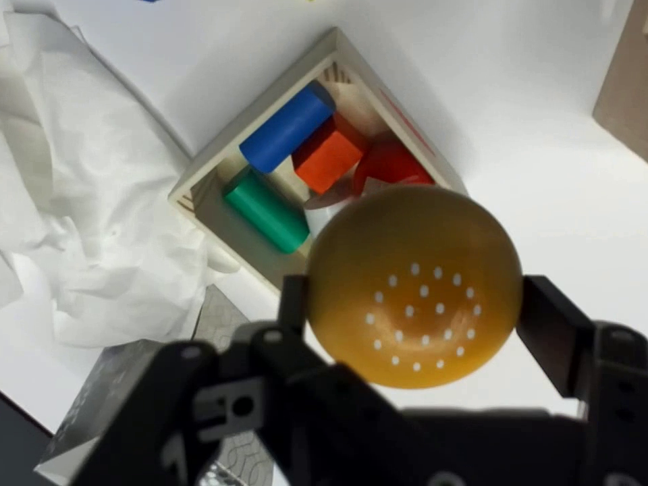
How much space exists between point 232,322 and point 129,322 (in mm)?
82

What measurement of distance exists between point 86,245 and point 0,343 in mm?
213

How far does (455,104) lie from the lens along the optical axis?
317mm

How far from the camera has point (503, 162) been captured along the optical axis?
0.338m

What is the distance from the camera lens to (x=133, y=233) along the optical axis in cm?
33.6

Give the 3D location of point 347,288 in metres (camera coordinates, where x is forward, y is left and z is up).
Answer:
(0.151, -0.007, -0.014)

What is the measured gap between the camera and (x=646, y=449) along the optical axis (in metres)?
0.077

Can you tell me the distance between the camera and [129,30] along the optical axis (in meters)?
0.300

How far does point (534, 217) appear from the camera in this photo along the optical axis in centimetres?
36.1

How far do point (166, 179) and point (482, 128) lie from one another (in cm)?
21.1

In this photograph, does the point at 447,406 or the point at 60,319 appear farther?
the point at 447,406

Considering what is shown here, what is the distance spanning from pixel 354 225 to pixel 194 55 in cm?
20.7

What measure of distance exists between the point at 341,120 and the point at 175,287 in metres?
0.164

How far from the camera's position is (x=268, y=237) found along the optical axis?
1.172 ft

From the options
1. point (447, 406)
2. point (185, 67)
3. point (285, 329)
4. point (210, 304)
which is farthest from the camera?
point (447, 406)

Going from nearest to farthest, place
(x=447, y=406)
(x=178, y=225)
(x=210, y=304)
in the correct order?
(x=178, y=225) < (x=210, y=304) < (x=447, y=406)

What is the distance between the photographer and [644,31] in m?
0.257

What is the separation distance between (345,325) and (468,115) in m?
0.217

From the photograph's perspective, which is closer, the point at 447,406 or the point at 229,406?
the point at 229,406

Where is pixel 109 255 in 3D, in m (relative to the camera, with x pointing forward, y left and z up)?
(0.340, 0.148, -0.009)

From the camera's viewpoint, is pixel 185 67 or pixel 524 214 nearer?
pixel 185 67

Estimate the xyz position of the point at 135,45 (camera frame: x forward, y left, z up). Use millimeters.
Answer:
(304, 116, 122)

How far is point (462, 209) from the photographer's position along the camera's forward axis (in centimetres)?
15.5
